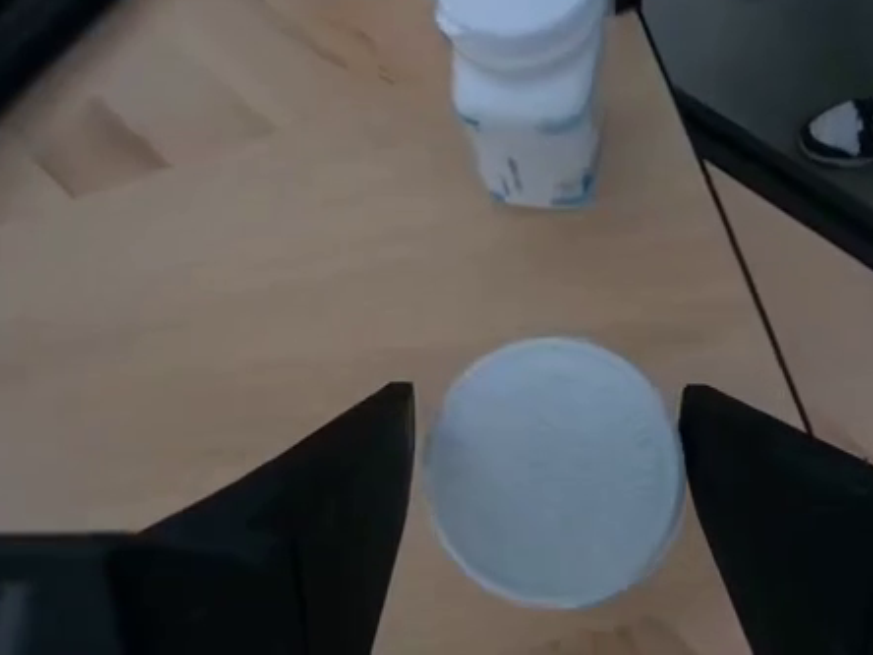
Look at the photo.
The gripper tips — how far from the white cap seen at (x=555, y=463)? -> 14 mm
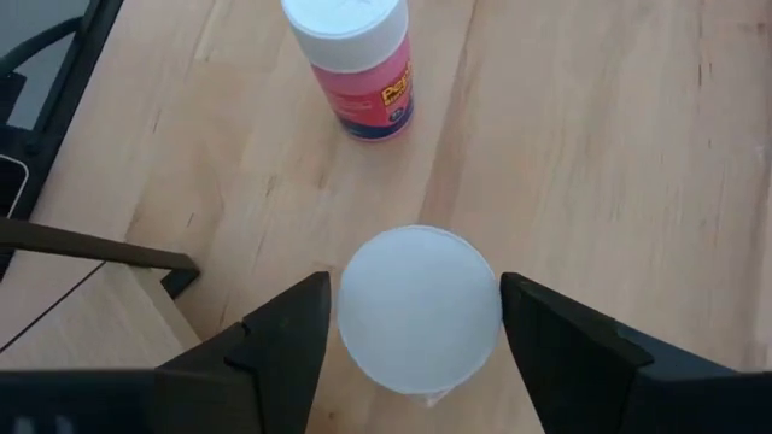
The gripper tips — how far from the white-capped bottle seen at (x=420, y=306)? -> 7 mm
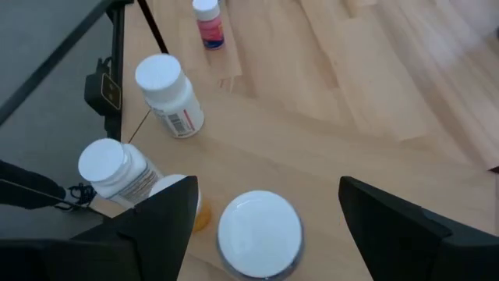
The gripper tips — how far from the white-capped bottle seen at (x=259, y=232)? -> 32 mm
